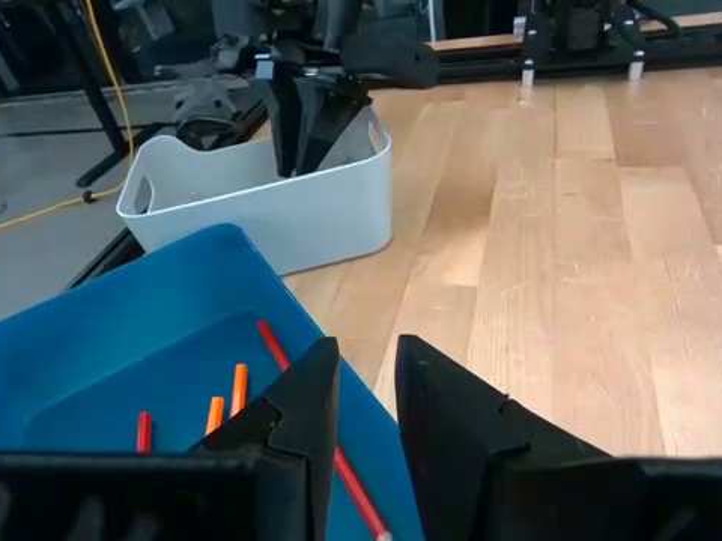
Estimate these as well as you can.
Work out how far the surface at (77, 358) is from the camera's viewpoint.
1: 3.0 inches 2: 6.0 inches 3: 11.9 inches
3
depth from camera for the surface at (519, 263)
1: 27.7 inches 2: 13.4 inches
2
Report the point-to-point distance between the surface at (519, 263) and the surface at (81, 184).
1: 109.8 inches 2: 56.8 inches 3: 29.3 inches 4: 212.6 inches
1
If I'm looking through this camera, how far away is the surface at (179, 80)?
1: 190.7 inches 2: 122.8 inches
2
